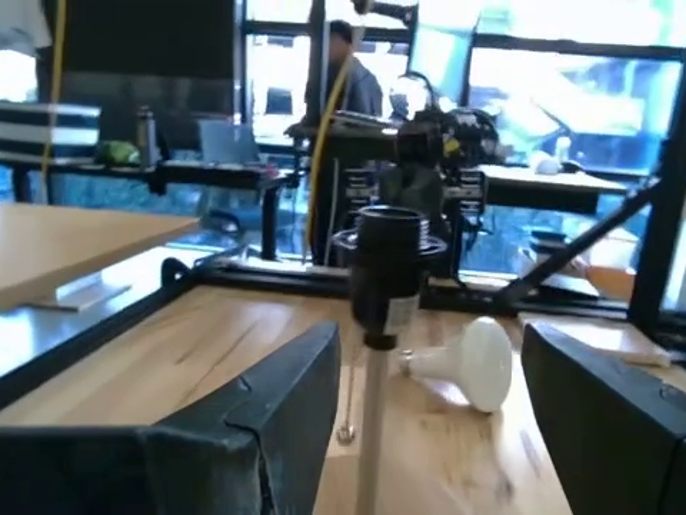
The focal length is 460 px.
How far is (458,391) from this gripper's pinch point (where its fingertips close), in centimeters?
41.3

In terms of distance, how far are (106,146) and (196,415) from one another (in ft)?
7.207

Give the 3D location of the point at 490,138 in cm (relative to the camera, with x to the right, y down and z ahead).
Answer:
(20.9, -16.8, 63.6)

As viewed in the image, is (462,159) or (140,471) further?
(462,159)

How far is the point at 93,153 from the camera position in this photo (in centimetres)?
200.1

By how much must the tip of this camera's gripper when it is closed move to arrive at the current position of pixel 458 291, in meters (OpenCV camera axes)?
(0.169, 0.035, 0.630)

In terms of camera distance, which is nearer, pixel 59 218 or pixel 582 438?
pixel 582 438

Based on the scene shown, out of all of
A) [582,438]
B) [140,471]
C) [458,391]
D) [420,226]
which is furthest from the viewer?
[458,391]

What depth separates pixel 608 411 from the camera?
0.064 m

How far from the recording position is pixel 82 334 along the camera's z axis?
518 mm

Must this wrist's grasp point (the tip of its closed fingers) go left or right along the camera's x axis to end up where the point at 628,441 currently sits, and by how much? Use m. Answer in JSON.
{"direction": "right", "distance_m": 0.020}

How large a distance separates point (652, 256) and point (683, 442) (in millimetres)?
731

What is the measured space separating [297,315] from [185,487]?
0.625 m

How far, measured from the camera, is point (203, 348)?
543 mm

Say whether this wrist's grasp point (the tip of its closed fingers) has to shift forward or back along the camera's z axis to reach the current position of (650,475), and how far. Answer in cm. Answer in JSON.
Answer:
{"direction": "back", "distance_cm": 5.3}

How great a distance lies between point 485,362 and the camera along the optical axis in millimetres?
446

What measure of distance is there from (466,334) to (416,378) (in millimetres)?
85

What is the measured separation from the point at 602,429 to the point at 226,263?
2.546 feet

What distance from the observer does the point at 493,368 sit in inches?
17.55

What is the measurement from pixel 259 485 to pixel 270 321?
0.581m

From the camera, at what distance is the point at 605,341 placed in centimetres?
59.9

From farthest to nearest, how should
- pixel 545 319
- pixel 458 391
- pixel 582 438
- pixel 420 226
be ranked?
pixel 545 319 > pixel 458 391 > pixel 420 226 > pixel 582 438

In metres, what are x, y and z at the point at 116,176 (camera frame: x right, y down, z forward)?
(-0.912, -0.327, 1.940)

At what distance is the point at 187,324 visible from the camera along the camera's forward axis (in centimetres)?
60.9

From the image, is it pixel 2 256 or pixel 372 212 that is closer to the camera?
pixel 372 212

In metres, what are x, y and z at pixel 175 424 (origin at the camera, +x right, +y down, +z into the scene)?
(-0.022, 0.022, 0.063)

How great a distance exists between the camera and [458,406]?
45.8cm
